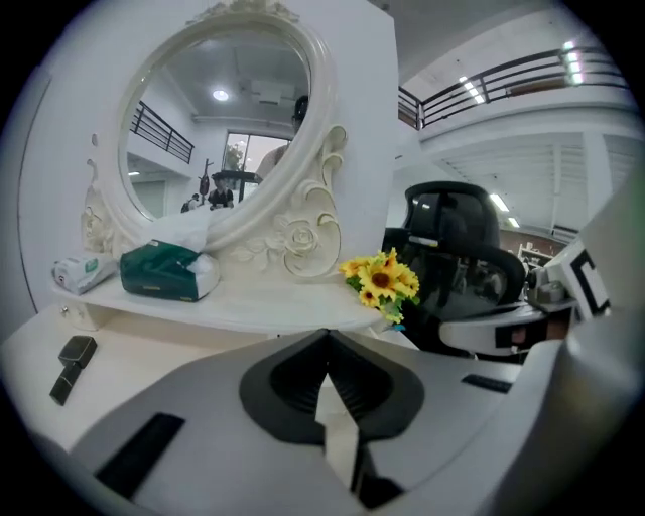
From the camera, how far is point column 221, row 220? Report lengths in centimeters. Approximately 22.6 cm.
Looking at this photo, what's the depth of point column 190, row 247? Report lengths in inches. Approximately 7.1 in.
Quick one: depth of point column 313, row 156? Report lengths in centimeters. Approximately 24.6 cm.
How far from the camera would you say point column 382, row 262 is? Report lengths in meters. Approximately 0.261 m.
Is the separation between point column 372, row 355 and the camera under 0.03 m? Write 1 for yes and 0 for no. 0
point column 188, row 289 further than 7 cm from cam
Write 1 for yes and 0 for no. 1
